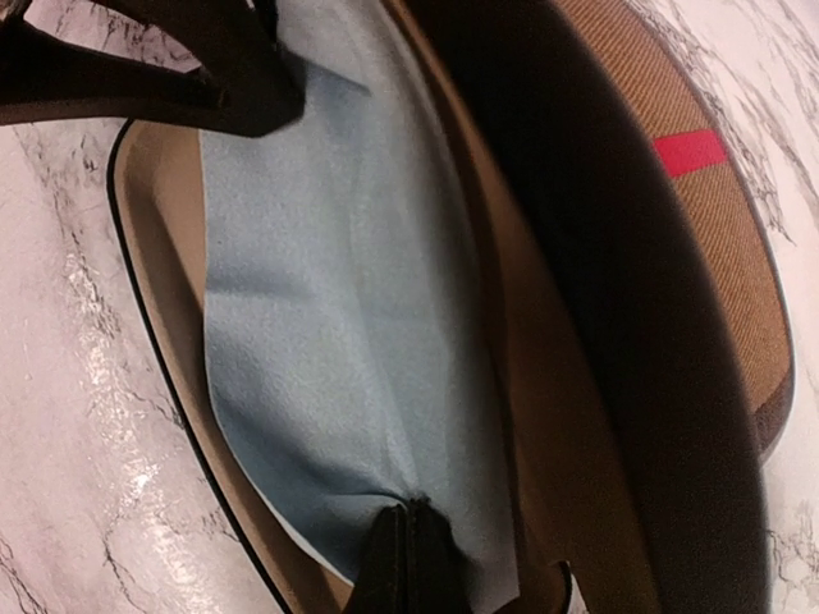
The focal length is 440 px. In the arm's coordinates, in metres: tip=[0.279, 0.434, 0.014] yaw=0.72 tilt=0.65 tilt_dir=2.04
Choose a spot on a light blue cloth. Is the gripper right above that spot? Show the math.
Light blue cloth: at (353, 393)
Spot straight below the gripper: (401, 522)
Gap right in the image ≈ -0.012 m
Gap up in the image ≈ 0.032 m
Image right, in the arm's axes = (cos(yaw), sin(yaw)) = (cos(0.72), sin(0.72)) = (0.752, 0.659)
Image up, in the arm's axes = (-sin(yaw), cos(yaw)) = (-0.659, 0.752)
Move = gap right × image right + gap up × image up = -0.012 × (0.752, 0.659) + 0.032 × (-0.659, 0.752) = (-0.030, 0.016) m
New position = tip + move = (0.279, 0.434) + (-0.030, 0.016) = (0.249, 0.450) m
Distance to move = √((-0.030)² + 0.016²) = 0.034 m
Lined up (within 0.02 m)? 0.034 ≥ 0.02, so no
